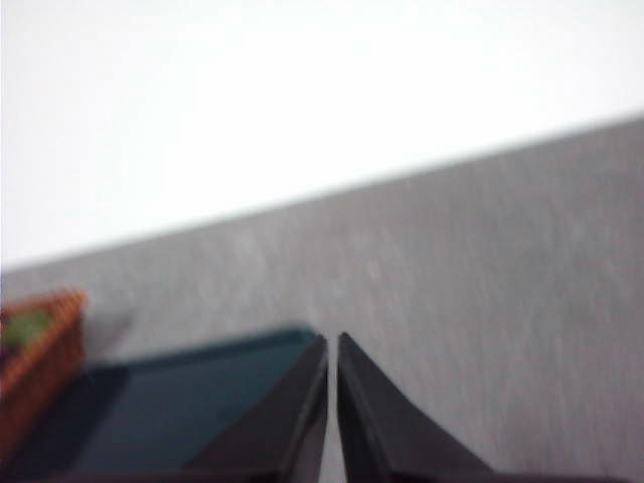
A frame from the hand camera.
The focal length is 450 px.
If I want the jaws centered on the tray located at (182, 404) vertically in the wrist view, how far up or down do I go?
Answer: Down 19.6 cm
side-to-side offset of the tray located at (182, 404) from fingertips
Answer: Left 12.5 cm
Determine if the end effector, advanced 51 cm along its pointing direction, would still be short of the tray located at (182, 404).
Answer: No
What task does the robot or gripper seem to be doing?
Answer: It's unclear, but the gripper seems to be over a table with its fingers close together, perhaps about to handle something there.
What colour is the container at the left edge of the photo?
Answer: Orange-brown
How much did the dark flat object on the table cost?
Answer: Can't tell from the photo
